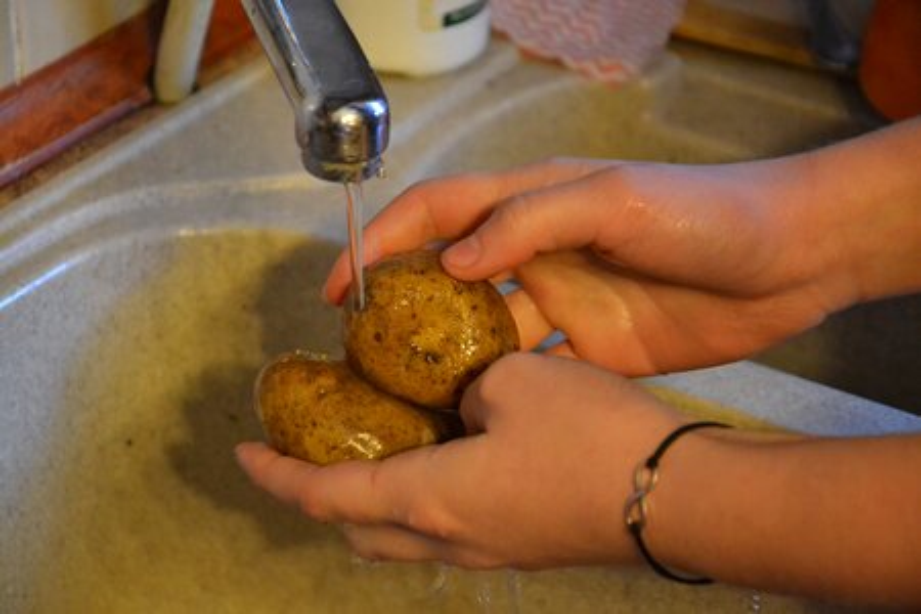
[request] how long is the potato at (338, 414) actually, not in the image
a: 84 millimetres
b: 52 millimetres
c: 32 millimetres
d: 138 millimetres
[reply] a
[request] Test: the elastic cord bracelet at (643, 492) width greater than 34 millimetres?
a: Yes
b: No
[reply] a
